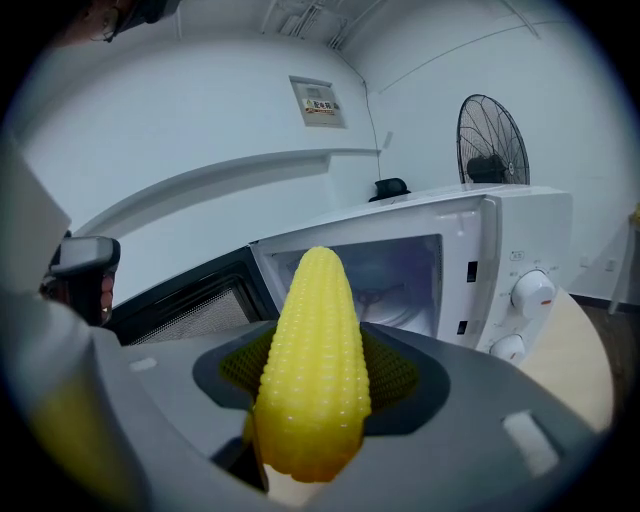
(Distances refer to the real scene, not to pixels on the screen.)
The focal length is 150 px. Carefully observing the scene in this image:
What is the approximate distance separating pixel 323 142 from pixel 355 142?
0.358 metres

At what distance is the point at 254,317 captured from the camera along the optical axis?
277 mm

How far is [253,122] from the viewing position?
2.518ft

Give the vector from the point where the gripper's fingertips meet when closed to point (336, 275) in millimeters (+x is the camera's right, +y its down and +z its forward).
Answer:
(19, -35, 3)

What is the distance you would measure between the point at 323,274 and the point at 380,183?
1453 mm

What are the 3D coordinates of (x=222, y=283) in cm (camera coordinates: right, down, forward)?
(-17.3, 5.6, 23.6)

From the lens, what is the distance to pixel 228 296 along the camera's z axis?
24.9cm

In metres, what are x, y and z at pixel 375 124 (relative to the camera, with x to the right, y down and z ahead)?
(0.576, -1.335, 1.257)

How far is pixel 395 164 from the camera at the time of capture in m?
1.324

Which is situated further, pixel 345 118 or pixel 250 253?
pixel 345 118

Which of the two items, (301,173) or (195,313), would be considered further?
(301,173)

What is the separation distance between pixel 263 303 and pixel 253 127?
1.086m

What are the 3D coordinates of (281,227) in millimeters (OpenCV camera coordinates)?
(-290, -178, 1091)

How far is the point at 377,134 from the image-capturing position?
129.3 cm

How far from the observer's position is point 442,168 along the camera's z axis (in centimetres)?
100.6

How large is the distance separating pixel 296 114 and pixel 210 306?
131.5 cm

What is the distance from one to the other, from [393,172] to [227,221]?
157.7 centimetres

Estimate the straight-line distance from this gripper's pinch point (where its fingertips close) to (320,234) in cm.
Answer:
11.8

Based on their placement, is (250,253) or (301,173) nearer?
(250,253)

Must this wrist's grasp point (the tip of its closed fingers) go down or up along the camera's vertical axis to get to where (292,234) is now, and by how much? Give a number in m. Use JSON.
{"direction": "up", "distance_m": 0.078}

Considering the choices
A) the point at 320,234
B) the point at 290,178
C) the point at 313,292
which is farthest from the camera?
the point at 290,178

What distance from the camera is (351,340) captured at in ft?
0.251

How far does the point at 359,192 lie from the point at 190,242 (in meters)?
1.371

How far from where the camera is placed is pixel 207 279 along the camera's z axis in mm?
214

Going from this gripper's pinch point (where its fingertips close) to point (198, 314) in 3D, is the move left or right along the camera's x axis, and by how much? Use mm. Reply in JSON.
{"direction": "left", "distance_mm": 206}

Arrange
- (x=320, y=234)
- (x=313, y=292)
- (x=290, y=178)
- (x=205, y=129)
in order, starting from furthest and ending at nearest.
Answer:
(x=290, y=178)
(x=205, y=129)
(x=320, y=234)
(x=313, y=292)

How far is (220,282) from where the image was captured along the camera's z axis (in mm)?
232
